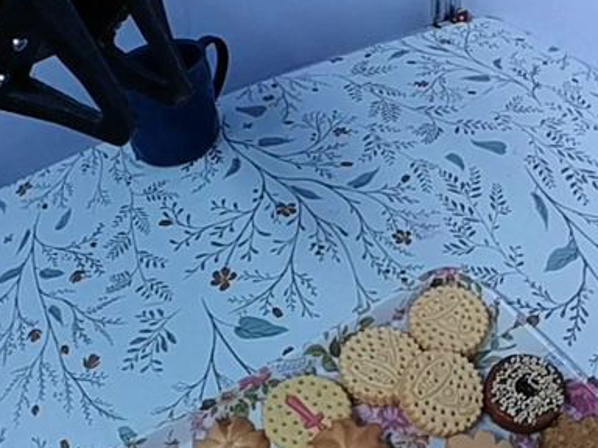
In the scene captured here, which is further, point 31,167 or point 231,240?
point 31,167

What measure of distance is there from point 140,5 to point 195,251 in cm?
19.1

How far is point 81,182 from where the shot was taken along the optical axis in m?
0.458

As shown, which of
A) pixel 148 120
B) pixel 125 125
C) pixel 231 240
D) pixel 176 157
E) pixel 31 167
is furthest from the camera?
pixel 31 167

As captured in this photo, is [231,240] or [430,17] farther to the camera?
[430,17]

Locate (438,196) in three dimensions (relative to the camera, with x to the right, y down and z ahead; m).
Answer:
(0.104, -0.021, 0.389)

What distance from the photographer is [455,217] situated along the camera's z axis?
372 mm

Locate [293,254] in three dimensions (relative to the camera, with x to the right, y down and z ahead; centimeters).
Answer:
(-0.4, 2.1, 36.4)

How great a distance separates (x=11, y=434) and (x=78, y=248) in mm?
160

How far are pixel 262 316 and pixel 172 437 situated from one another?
9.7 centimetres

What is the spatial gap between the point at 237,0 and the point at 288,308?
1.233 feet

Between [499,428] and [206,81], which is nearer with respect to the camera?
[499,428]

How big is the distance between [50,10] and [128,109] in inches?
2.11

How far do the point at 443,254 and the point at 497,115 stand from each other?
7.26 inches

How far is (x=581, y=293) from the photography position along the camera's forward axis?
0.310 metres

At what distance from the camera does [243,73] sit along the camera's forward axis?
607mm

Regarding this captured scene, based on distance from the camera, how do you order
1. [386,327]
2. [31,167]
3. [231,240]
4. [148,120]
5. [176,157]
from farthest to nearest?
[31,167], [176,157], [148,120], [231,240], [386,327]

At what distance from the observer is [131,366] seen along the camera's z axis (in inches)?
12.28

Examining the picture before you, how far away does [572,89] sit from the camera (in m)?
0.483

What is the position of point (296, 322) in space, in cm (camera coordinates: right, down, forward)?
(-0.1, 6.1, 32.3)

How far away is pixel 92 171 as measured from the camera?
46.8 cm

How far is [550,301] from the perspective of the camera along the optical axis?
0.310 metres

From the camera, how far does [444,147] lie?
1.415 feet
